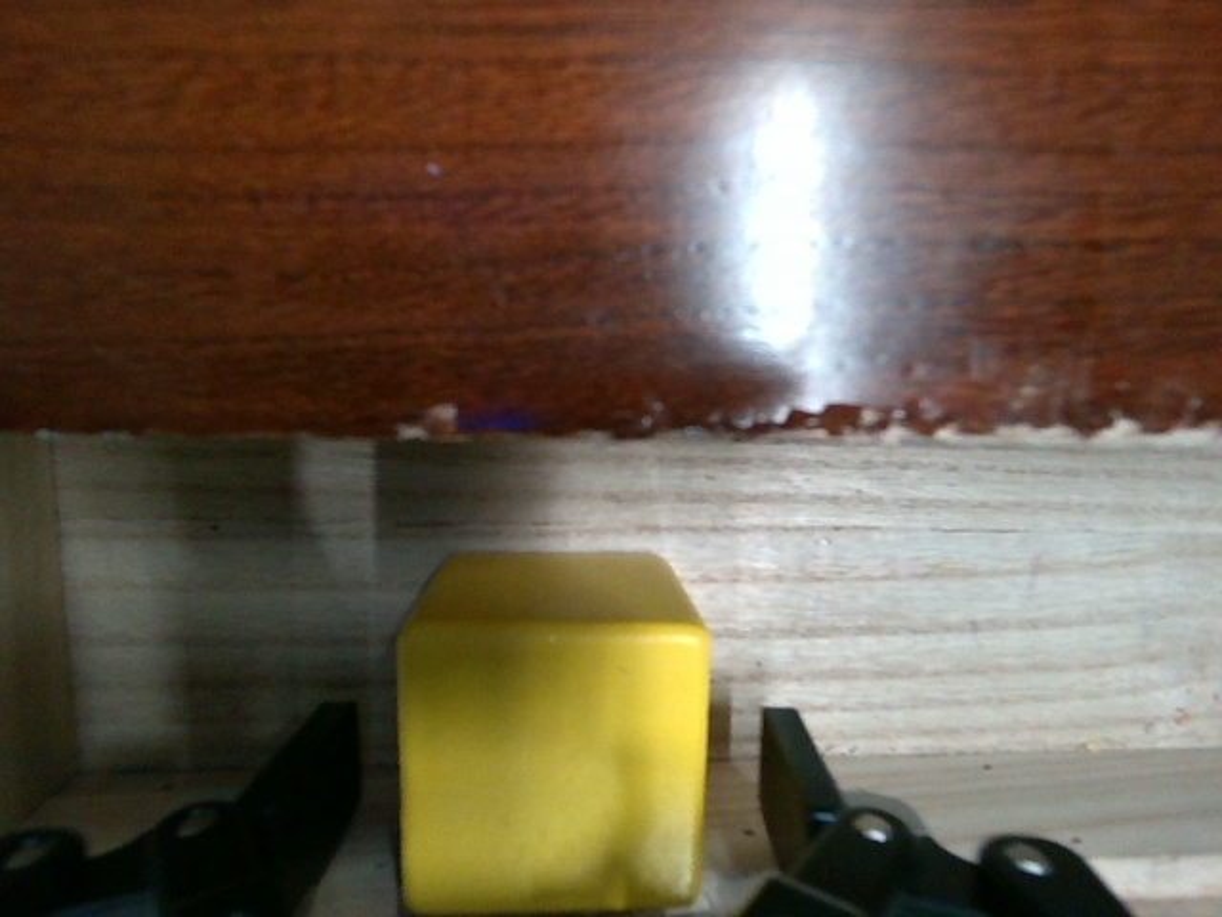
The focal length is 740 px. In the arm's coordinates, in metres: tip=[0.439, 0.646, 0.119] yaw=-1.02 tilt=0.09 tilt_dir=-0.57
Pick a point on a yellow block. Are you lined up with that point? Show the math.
Yellow block: pixel (552, 736)
Where the gripper would land: (567, 730)
Offset right in the picture ≈ -0.002 m
Offset up in the picture ≈ 0.020 m
Picture right, in the arm's axes = (cos(yaw), sin(yaw)) = (cos(-1.02), sin(-1.02)) = (0.523, -0.852)
Picture up, in the arm's axes = (-sin(yaw), cos(yaw)) = (0.852, 0.523)
Move = offset right × picture right + offset up × picture up = -0.002 × (0.523, -0.852) + 0.020 × (0.852, 0.523) = (0.016, 0.012) m
Goal = tip + move = (0.439, 0.646) + (0.016, 0.012) = (0.455, 0.658) m
Length of the move = √(0.016² + 0.012²) = 0.02000 m
Lined up (within 0.02 m)? 0.02000 ≥ 0.02, so no
